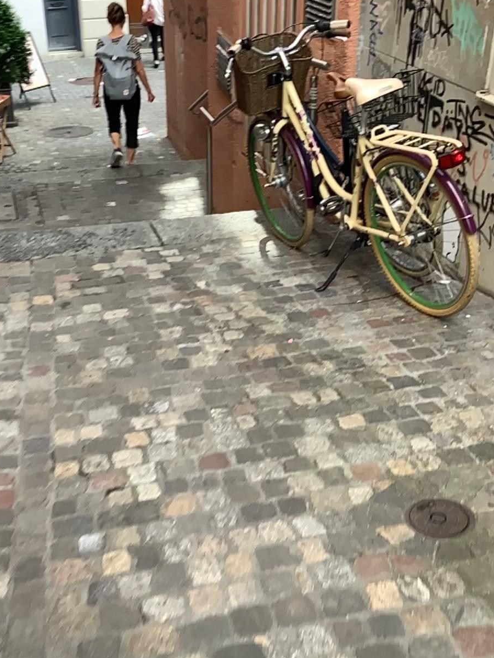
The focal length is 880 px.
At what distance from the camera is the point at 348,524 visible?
7.78 feet

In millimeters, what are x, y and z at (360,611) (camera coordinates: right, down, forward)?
(267, 662, 2060)

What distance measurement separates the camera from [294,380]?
10.4ft

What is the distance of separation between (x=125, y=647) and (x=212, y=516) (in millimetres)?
522

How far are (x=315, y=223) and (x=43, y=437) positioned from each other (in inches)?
83.4

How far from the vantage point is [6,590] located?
2178mm

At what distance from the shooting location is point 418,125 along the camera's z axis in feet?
13.4

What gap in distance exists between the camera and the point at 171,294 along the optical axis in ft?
13.1

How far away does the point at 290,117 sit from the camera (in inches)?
160

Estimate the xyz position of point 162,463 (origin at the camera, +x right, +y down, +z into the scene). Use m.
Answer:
(-0.26, 0.41, 2.69)

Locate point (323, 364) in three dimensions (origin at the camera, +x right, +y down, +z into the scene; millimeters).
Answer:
(287, 132, 3274)

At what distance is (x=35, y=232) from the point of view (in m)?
4.81

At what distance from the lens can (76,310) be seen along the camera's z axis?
12.6 ft

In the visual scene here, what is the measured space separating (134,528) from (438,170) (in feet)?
5.95

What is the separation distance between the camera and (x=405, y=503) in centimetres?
244
